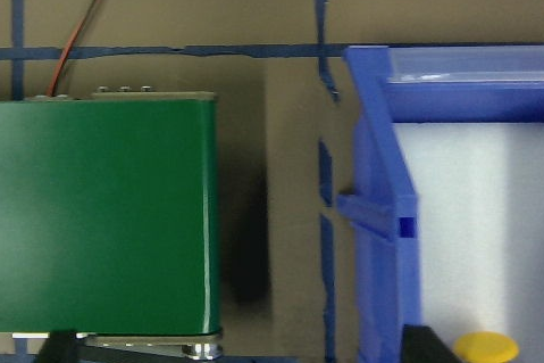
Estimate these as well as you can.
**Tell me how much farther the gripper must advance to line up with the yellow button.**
0.188 m

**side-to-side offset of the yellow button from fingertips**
Right by 0.182 m

